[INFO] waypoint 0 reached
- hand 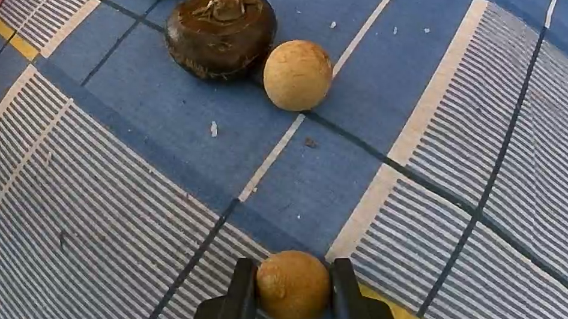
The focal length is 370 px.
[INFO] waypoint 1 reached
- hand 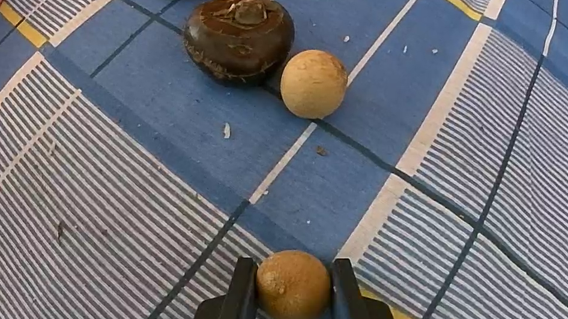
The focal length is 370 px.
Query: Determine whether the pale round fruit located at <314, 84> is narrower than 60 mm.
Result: yes
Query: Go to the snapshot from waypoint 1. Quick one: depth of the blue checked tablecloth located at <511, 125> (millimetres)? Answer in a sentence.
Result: Its depth is about 150 mm.
